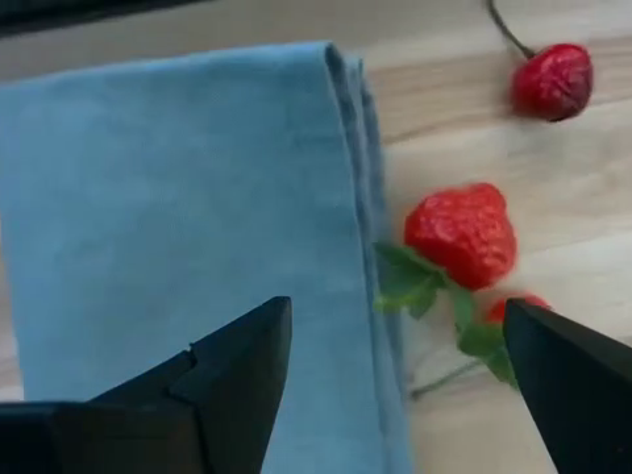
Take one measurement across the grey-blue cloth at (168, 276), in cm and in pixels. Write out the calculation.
True size ≈ 10.7 cm
Edges: (12, 293), (372, 255)
Size in the image = √((372 − 12)² + (293 − 255)²) = 362 px
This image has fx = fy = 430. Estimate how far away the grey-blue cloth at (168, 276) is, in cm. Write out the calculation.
Depth = focal length × true size ÷ size in the image = 430 × 10.7 ÷ 362 = 12.7 cm
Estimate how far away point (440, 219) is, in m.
0.115
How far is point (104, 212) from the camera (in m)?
0.120
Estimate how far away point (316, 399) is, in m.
0.133
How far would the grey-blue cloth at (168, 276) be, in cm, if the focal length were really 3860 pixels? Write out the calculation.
Depth = focal length × true size ÷ size in the image = 3860 × 10.7 ÷ 362 = 114.1 cm
